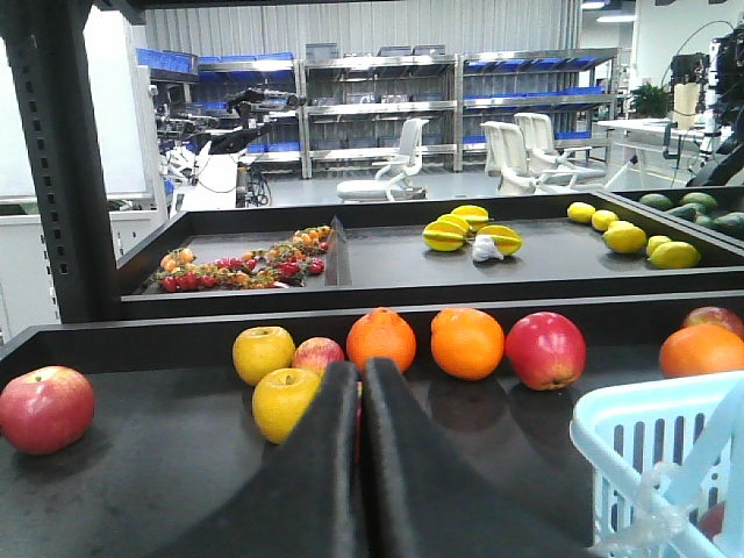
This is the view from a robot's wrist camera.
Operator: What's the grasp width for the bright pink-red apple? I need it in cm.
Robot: 9.3
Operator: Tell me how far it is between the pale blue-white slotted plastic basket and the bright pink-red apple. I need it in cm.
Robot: 26.2
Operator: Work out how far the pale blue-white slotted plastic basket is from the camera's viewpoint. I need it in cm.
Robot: 42.3
